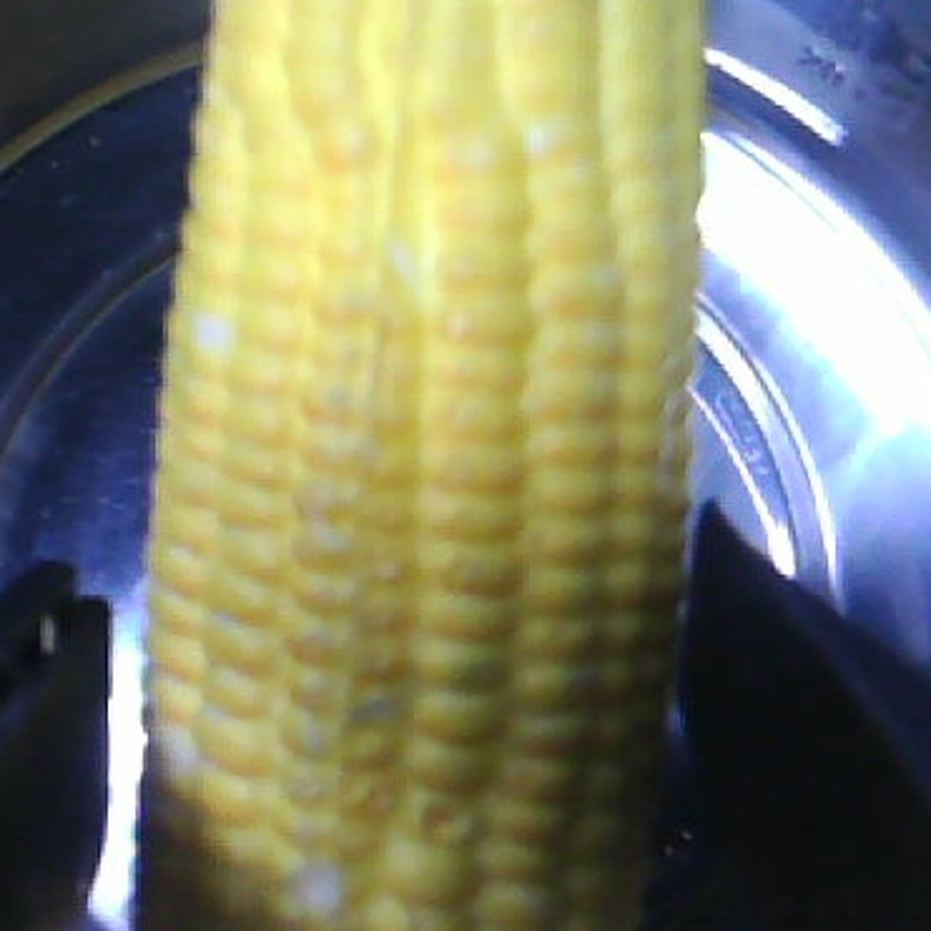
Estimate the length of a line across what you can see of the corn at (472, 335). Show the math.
Actual size ≈ 4.2 cm
Opposite edges: (170, 321), (691, 346)
Size in the image = sqrt((691 - 170)^2 + (346 - 321)^2) = 522 px
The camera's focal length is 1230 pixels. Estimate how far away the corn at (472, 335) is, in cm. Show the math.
Distance = focal length * actual size / size in the image = 1230 * 4.2 / 522 = 9.9 cm
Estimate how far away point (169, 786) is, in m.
0.100
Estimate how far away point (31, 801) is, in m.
0.100
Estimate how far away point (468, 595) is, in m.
0.091
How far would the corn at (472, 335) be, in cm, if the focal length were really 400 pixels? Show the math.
Distance = focal length * actual size / size in the image = 400 * 4.2 / 522 = 3.2 cm
